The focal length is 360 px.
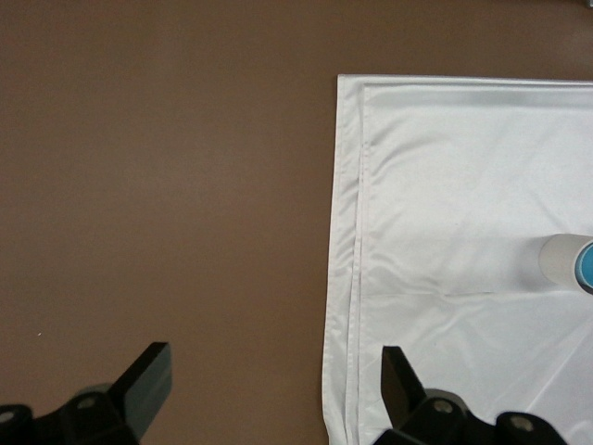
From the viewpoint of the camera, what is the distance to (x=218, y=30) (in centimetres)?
59.5

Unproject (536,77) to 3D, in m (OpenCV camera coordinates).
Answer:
(0.392, -0.247, 0.589)

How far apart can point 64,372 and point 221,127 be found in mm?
522

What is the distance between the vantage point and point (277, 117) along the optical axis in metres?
0.604

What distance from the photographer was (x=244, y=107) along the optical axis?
0.604 m

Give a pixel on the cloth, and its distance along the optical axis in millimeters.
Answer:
(462, 185), 606 millimeters

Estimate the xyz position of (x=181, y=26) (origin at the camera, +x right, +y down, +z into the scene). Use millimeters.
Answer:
(-198, -334, 595)

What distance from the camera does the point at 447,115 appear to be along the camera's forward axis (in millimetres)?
596

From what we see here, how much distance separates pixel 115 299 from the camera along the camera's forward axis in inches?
24.86

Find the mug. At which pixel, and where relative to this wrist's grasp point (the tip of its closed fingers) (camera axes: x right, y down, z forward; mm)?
(556,261), offset (421, -6, 405)

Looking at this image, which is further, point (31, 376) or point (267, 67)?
point (31, 376)

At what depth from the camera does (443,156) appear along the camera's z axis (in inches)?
23.71

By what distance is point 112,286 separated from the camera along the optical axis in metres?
0.630

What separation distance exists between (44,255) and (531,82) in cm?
88.3

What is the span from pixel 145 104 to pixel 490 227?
24.60 inches

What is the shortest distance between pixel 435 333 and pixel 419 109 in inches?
15.12

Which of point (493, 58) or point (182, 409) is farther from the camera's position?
point (182, 409)

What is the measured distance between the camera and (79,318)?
0.635 meters
